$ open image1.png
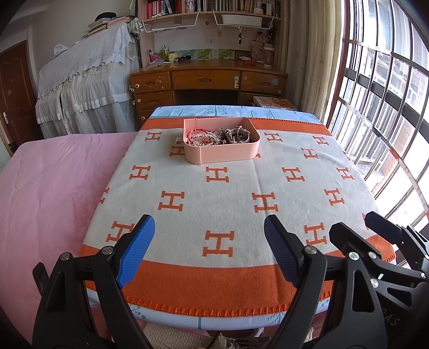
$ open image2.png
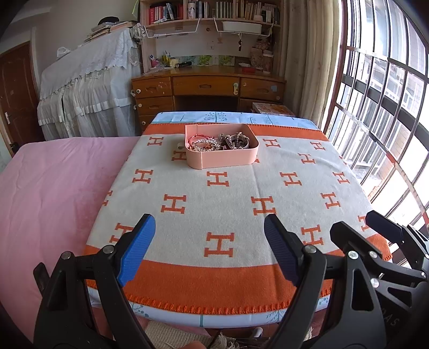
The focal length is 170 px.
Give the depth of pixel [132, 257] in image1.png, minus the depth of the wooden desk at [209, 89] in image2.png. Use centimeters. -101.9 centimeters.
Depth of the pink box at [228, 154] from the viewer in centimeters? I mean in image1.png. 36.0 centimeters.
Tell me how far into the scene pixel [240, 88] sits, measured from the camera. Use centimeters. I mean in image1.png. 106.0 centimeters.
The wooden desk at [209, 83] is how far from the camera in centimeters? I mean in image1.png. 104.7 centimeters.
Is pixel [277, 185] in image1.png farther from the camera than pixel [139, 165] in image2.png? Nope.
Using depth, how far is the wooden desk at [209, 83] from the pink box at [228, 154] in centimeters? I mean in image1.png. 91.4 centimeters.
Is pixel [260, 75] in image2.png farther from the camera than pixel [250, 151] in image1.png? Yep.
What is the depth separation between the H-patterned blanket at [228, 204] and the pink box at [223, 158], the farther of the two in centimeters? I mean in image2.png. 6.2 centimeters.
